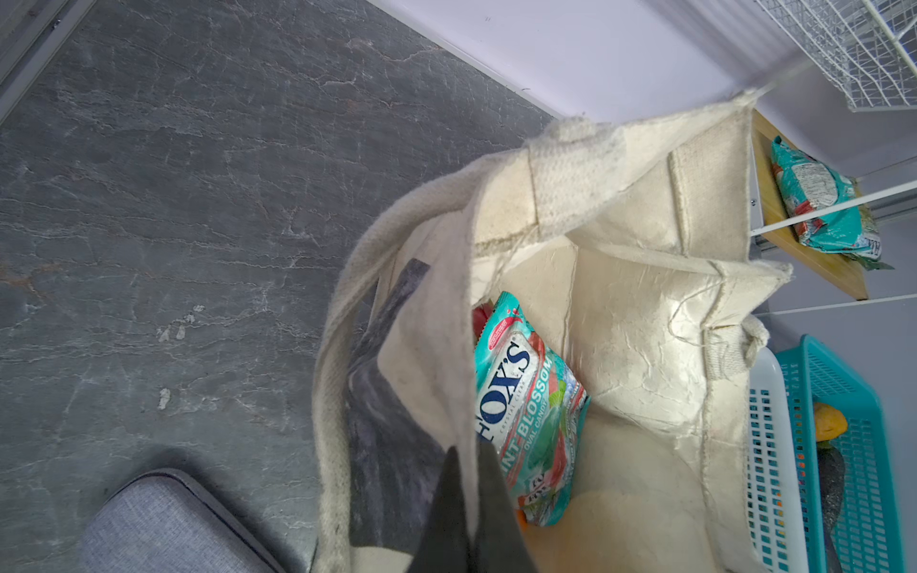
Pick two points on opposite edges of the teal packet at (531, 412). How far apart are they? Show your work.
True size ≈ 15.3 cm
Edges: (486, 323), (571, 490)
Apparent size = √((571 - 486)² + (490 - 323)²) = 187 px
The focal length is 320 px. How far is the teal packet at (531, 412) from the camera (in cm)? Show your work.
Distance = focal length · true size / apparent size = 320 · 15.3 / 187 = 26.2 cm
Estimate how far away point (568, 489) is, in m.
0.267
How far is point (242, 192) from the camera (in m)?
0.307
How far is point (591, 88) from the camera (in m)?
0.514
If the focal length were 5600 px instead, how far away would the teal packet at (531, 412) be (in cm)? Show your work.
Distance = focal length · true size / apparent size = 5600 · 15.3 / 187 = 458.2 cm
